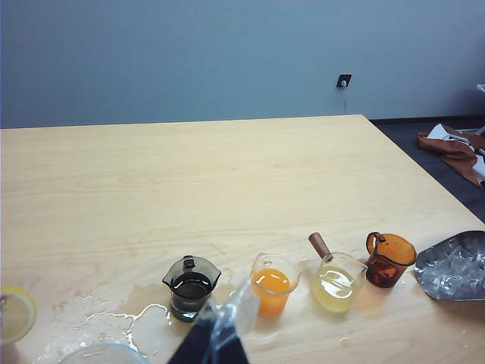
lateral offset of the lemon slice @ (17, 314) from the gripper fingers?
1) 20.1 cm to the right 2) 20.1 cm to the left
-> 2
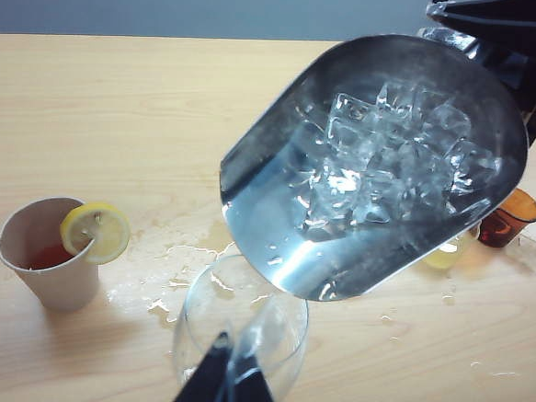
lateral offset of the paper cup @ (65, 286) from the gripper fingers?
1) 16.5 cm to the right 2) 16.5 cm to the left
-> 2
